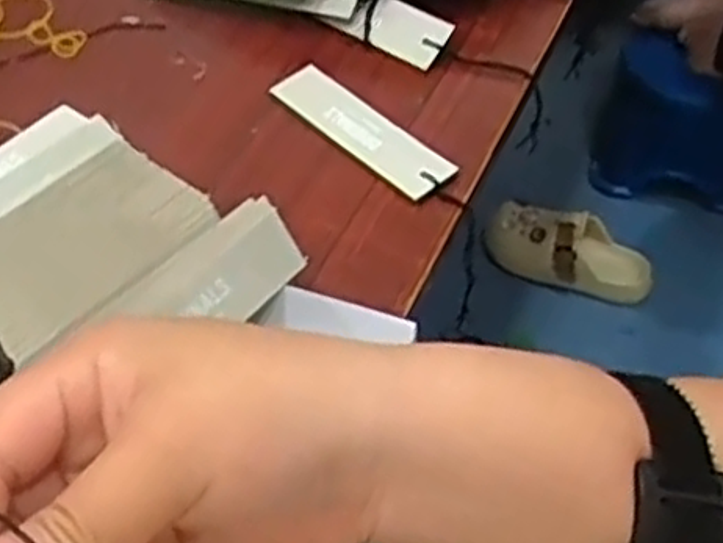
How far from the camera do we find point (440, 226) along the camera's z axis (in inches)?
20.13

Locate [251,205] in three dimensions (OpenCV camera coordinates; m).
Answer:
(-0.049, -0.030, 0.448)

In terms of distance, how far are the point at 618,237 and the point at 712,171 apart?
0.185 meters

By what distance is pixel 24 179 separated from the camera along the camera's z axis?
0.480 meters

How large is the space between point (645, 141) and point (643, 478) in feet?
4.146

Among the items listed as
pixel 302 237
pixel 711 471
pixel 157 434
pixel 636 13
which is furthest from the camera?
pixel 636 13

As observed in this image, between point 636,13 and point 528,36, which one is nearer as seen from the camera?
point 528,36

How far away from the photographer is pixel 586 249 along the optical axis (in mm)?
1437

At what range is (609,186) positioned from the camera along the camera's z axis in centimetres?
154.9

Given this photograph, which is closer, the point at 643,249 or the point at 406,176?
the point at 406,176

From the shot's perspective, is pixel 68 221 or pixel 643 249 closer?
pixel 68 221

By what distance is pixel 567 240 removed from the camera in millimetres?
1372

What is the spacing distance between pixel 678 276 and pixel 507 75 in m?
0.931

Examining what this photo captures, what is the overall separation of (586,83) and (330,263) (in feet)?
3.227

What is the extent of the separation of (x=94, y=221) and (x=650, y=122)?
115.7cm

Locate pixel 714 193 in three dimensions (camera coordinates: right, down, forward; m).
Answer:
(0.551, -0.122, 1.532)

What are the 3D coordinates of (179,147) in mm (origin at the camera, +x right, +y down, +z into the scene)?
(-106, -72, 580)

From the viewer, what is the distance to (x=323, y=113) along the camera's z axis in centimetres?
57.4

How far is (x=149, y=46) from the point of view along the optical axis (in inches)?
25.01

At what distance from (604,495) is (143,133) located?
40.0 cm

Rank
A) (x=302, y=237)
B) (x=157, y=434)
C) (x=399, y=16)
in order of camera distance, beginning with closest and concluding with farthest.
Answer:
(x=157, y=434)
(x=302, y=237)
(x=399, y=16)

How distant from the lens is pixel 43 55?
2.069ft

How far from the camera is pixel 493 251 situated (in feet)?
4.839
